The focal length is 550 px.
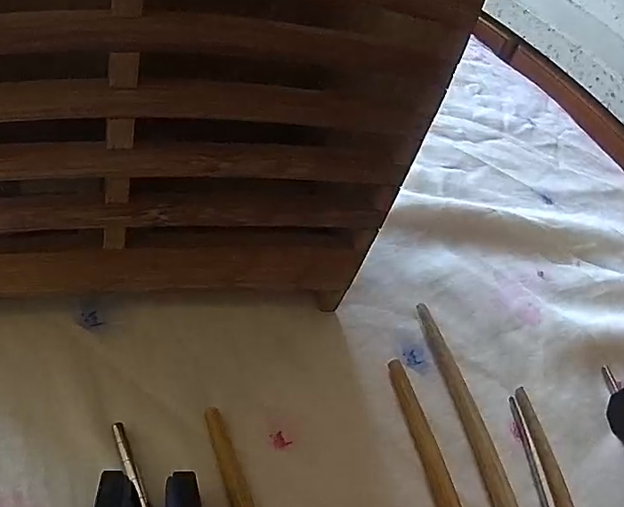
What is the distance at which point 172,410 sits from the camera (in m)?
0.132

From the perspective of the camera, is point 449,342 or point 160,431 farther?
point 449,342

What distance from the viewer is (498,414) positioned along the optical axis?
16.9cm

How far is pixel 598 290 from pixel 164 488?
0.726 feet

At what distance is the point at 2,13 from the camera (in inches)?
3.16

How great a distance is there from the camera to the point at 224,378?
144mm

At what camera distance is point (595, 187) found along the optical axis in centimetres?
33.0

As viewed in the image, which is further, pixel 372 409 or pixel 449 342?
pixel 449 342

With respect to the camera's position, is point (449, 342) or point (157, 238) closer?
point (157, 238)

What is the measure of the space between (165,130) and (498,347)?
5.44 inches

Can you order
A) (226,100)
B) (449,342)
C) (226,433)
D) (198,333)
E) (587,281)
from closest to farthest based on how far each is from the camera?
(226,100)
(226,433)
(198,333)
(449,342)
(587,281)

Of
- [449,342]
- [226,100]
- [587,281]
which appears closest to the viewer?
[226,100]

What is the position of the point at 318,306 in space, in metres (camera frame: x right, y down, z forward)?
(0.002, 0.016, 0.174)

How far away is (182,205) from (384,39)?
0.061m

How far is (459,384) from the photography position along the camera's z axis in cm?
17.0

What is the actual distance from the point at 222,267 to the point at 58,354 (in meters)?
0.051

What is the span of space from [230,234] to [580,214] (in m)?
0.234

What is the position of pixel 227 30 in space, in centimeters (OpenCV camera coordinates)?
(-1.4, -4.3, 10.0)

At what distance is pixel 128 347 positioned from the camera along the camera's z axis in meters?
0.141

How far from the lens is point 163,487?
0.383 feet

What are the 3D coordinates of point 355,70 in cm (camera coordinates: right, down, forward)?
(1.1, -4.0, 11.6)

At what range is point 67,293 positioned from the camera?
13.6cm

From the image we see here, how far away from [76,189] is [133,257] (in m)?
0.026
